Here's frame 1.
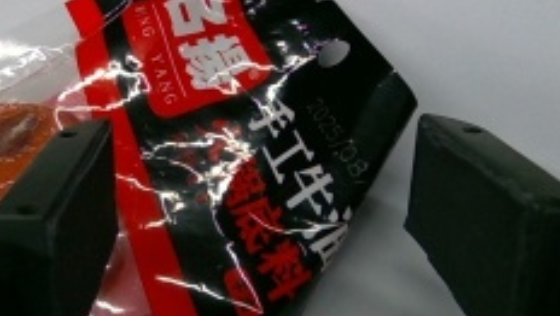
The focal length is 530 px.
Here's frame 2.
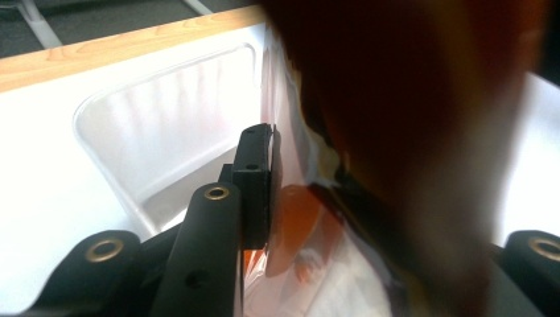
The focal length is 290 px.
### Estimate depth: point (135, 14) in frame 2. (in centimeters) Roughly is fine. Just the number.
152

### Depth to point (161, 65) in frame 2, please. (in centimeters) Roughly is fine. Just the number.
30

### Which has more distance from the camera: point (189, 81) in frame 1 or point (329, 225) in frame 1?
point (189, 81) in frame 1

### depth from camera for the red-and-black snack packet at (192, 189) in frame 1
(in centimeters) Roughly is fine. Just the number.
11

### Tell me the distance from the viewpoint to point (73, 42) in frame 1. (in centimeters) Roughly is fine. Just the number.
14

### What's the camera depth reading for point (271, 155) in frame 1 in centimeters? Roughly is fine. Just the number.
12

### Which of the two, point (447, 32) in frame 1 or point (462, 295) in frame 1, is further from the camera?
point (447, 32) in frame 1

